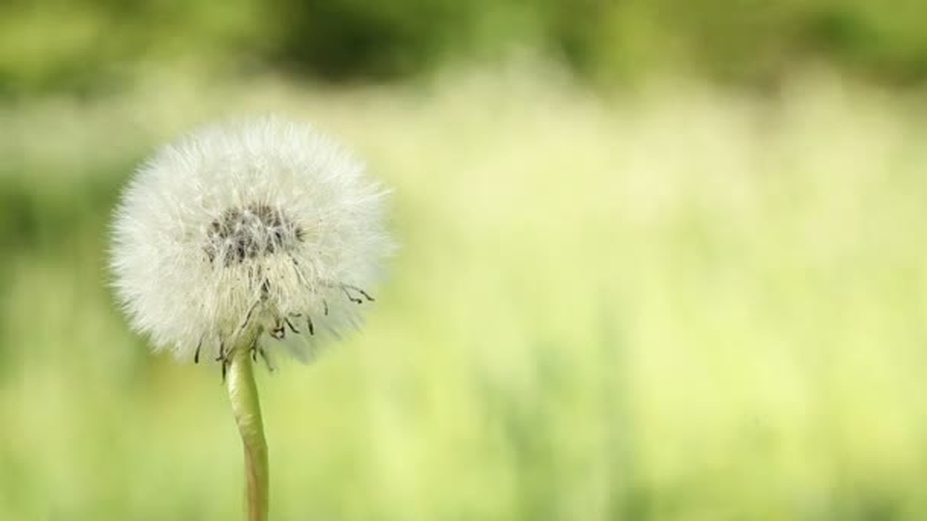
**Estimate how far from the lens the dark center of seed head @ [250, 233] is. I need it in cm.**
Roughly 27.9 centimeters from the viewpoint.

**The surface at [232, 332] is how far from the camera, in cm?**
That's 27.2 centimeters.

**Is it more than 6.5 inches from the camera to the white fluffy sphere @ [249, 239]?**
yes

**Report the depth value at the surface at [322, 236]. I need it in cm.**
It's 28.3 centimeters away.

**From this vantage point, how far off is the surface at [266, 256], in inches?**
The camera is 10.9 inches from the surface at [266, 256].

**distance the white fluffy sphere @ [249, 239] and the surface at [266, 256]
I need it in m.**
approx 0.005 meters

